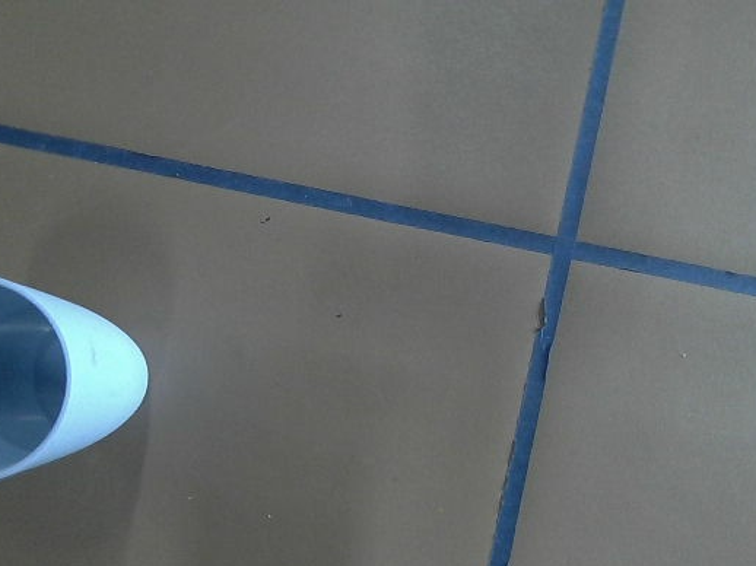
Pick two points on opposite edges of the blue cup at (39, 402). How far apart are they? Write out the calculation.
Actual size ≈ 6.6 cm
Edge pixels: (39, 292), (39, 464)
Size in the image = 464 - 292 = 172 px
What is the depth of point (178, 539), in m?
0.36
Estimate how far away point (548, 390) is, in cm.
35.5
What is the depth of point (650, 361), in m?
0.35
